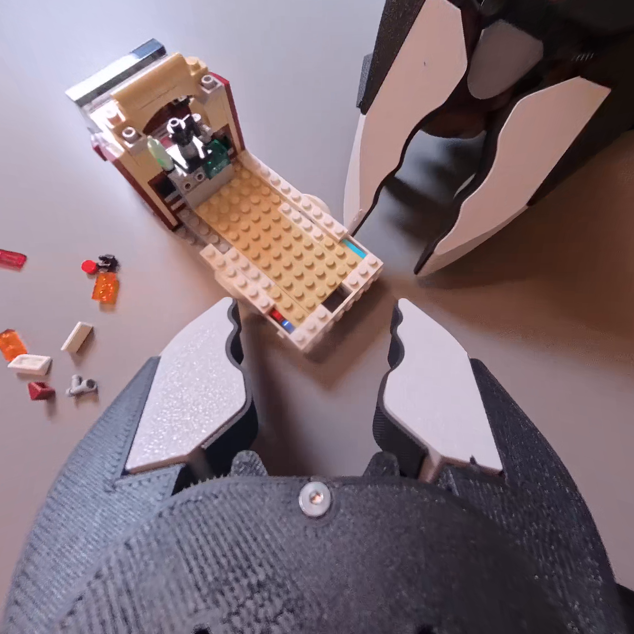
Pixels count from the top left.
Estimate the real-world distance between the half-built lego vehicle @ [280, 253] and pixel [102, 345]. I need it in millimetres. 110 mm
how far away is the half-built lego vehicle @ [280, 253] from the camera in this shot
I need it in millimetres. It's about 141 mm away.
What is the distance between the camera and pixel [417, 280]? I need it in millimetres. 163 mm from the camera.
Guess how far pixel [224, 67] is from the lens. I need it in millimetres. It's roughly 205 mm from the lens.
